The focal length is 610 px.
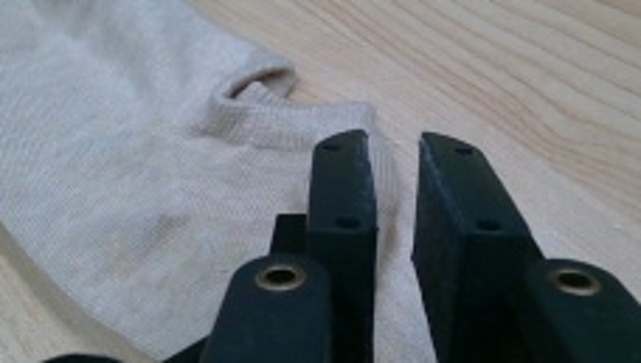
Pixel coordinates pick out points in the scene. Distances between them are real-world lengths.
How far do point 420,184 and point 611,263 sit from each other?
6.3 cm

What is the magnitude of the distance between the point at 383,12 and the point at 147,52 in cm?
7.5

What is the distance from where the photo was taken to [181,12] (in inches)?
7.20

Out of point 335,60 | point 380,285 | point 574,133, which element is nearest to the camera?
point 380,285

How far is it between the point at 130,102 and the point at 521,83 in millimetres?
112

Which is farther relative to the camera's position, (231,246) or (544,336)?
(231,246)

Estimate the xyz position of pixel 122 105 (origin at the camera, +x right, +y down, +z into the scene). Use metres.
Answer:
(-0.056, -0.022, 0.175)

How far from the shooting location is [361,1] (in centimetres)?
20.0

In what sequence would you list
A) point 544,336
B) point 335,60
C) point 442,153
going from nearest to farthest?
1. point 544,336
2. point 442,153
3. point 335,60

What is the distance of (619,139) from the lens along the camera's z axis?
0.512ft

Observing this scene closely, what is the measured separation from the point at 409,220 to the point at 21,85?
0.388ft

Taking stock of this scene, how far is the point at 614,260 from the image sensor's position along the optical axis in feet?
0.442

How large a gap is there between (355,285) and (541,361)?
0.024m

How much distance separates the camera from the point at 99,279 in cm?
13.9

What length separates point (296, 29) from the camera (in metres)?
0.193

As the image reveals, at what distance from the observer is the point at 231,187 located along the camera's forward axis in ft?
0.503

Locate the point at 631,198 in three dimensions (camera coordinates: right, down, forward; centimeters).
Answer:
(7.5, 0.4, 14.5)

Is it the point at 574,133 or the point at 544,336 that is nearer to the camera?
the point at 544,336

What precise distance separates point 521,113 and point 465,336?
0.330 feet

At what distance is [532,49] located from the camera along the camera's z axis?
0.180 meters

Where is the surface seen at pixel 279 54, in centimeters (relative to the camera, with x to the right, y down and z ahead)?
(-1.2, -3.8, 18.5)

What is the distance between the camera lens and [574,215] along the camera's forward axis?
14.3 cm

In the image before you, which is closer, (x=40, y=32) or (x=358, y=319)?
(x=358, y=319)
